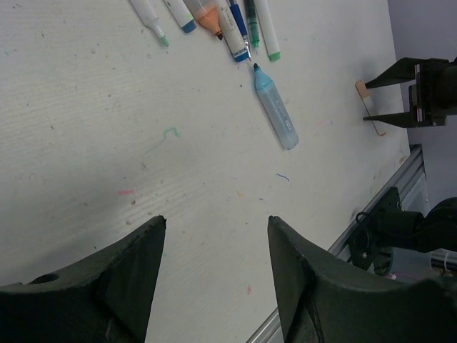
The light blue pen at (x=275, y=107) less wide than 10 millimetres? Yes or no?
No.
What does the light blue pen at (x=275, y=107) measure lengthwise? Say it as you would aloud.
One hundred two millimetres.
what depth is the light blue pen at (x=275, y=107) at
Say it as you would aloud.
Three hundred two millimetres.
